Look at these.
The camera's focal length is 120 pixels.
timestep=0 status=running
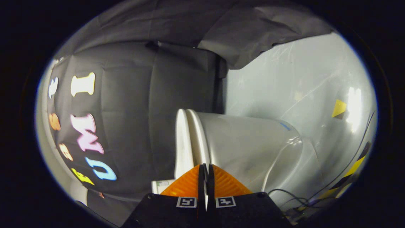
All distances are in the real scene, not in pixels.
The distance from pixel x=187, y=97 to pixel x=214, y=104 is 0.202 metres.
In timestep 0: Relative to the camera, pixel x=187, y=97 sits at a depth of 0.686 metres.
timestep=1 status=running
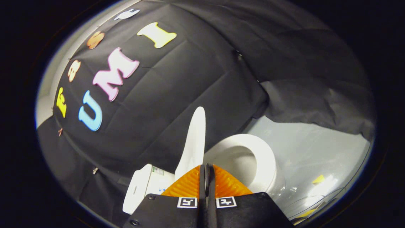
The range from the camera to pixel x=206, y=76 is 0.653 metres.
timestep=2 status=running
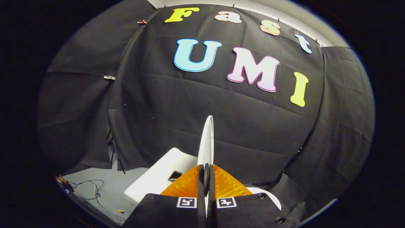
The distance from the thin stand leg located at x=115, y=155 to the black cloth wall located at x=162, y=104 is 0.750 metres.
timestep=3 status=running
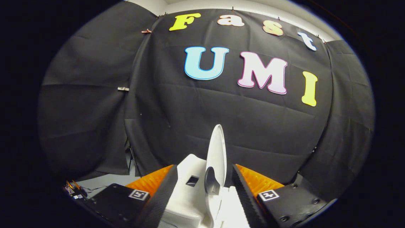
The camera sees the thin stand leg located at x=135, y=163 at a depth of 0.871 metres.
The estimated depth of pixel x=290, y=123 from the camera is 0.612 metres.
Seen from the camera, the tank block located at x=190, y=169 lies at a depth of 0.376 metres.
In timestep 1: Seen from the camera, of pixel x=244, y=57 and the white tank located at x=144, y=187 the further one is pixel x=244, y=57.
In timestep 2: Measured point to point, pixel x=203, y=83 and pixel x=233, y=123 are 0.331 metres apart.
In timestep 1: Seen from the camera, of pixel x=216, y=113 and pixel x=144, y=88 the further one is pixel x=216, y=113.
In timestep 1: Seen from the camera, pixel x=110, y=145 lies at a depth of 0.673 metres.
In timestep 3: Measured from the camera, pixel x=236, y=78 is 0.685 metres away.
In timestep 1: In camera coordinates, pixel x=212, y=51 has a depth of 0.615 metres.
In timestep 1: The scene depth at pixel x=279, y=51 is 0.448 metres.
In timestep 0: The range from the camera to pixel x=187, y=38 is 0.552 metres.
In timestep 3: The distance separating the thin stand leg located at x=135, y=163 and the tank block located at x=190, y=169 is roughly 0.819 metres.
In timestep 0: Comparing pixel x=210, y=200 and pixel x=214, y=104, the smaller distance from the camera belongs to pixel x=210, y=200.
